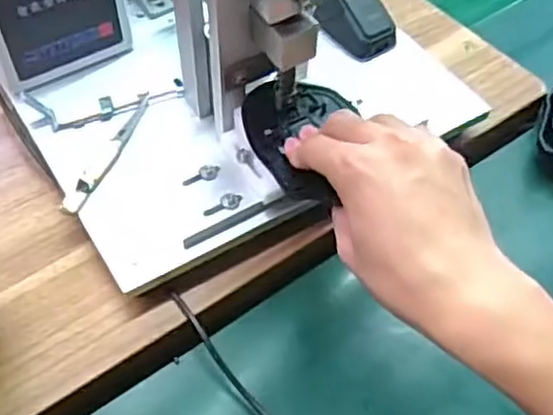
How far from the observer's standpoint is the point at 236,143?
0.49 m

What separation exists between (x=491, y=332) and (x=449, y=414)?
0.14 metres

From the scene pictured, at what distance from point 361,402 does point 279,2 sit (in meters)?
0.26

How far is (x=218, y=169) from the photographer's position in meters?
0.49

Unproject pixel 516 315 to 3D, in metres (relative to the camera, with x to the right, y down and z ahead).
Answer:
(0.111, 0.051, 0.335)

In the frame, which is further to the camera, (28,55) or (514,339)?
(28,55)

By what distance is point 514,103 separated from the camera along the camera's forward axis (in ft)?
1.92

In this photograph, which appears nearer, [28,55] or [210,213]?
[210,213]

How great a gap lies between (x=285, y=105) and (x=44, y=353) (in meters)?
0.22

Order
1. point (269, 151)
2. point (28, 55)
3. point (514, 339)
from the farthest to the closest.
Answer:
point (28, 55), point (269, 151), point (514, 339)

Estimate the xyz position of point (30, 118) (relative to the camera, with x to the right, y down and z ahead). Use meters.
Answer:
(-0.190, -0.068, 0.530)

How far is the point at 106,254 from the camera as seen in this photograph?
45.5 centimetres

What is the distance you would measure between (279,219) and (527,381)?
0.643ft

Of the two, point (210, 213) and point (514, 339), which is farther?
point (210, 213)

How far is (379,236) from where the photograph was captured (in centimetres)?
36.0

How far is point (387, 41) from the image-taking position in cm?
57.3

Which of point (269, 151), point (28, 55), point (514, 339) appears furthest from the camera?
point (28, 55)

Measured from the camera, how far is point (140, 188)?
0.48 metres

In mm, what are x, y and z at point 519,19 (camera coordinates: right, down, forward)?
(222, -172, 683)

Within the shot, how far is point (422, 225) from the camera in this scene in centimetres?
35.5

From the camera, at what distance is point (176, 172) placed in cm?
48.9

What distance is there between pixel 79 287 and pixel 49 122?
0.14m

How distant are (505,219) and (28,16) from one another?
389mm
